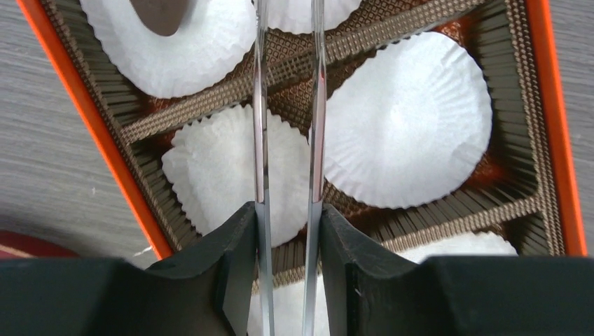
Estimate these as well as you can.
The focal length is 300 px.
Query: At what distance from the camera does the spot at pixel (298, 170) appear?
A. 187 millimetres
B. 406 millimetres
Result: A. 187 millimetres
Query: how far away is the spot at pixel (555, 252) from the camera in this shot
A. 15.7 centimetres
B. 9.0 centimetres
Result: A. 15.7 centimetres
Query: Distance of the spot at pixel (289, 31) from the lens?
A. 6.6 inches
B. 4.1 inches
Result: A. 6.6 inches
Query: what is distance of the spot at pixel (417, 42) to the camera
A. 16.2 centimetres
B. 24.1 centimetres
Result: A. 16.2 centimetres
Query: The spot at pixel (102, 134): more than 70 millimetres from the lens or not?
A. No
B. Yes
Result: B. Yes
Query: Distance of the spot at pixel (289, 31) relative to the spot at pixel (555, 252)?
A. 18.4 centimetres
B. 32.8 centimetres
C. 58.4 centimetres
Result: A. 18.4 centimetres
